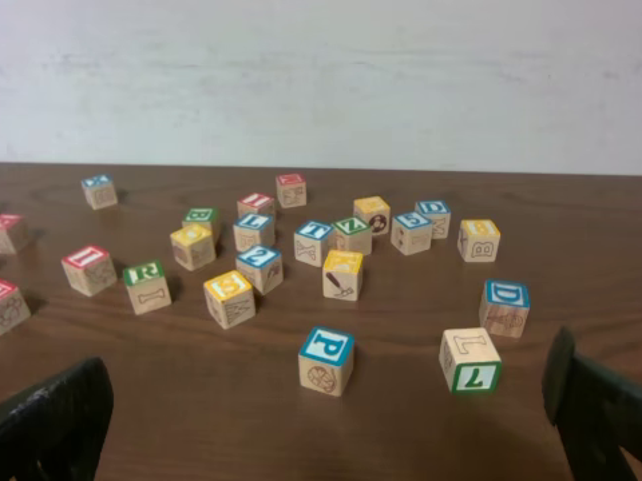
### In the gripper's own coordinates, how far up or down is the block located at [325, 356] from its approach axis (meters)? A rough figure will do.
Down 0.12 m

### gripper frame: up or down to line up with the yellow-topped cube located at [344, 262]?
Down

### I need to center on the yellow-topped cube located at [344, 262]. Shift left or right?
Right

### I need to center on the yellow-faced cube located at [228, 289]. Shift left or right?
Left

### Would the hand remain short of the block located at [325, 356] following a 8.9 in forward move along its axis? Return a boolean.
False

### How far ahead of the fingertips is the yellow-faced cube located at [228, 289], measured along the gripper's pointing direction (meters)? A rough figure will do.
~0.22 m

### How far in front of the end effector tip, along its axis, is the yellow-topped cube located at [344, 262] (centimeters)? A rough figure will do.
~26 cm

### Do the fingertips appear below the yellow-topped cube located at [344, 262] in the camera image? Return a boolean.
True

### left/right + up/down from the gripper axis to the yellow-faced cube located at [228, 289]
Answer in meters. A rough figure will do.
Left 0.08 m and down 0.11 m

